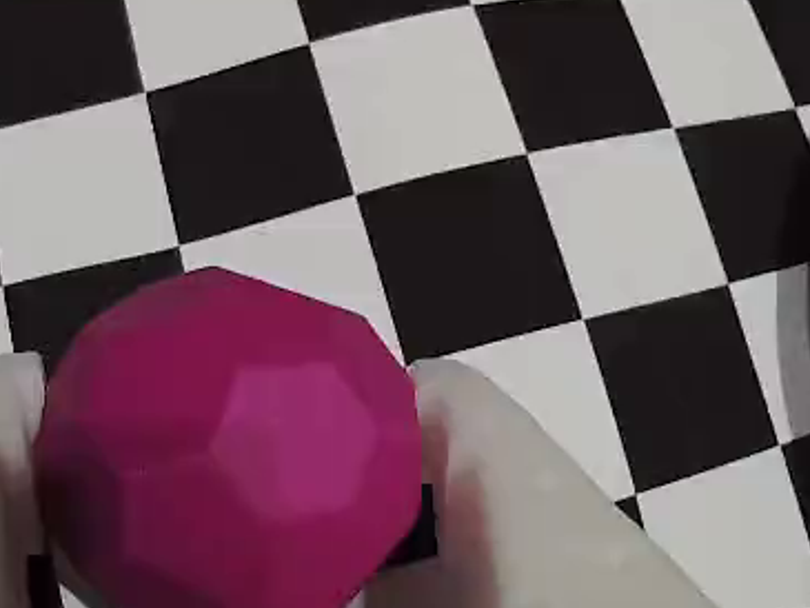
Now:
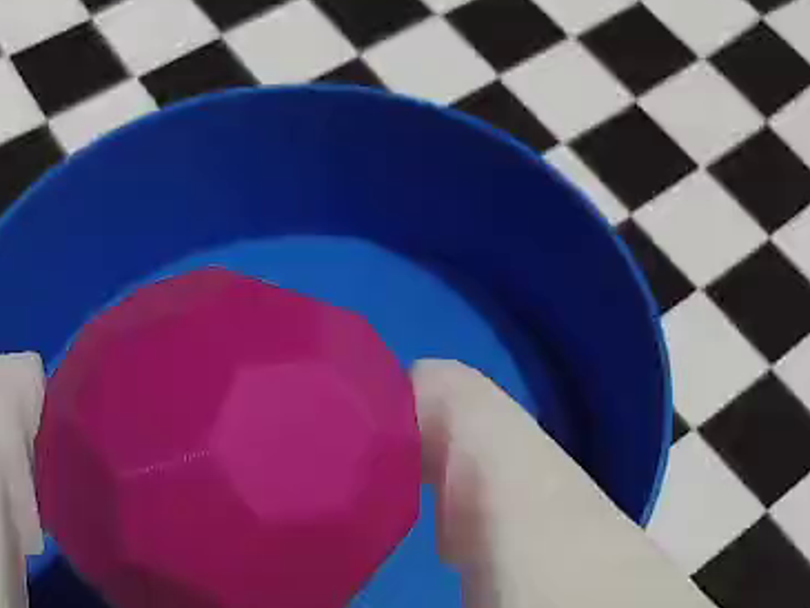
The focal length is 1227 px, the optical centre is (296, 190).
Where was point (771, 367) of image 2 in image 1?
out of view
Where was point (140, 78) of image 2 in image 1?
out of view
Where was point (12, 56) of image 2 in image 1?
out of view
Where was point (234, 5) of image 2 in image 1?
out of view
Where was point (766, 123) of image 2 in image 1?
out of view
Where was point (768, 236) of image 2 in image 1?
out of view
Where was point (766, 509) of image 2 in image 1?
out of view
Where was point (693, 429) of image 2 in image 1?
out of view
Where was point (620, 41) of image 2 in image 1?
out of view
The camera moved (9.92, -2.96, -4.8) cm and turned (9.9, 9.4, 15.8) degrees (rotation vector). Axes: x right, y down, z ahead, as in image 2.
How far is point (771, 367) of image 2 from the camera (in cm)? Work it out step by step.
Same point in image 1: out of view, so can't triangulate
Depth by eye ≈ 20.0 cm
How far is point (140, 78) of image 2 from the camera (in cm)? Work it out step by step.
Same point in image 1: out of view, so can't triangulate
Depth by eye ≈ 24.2 cm
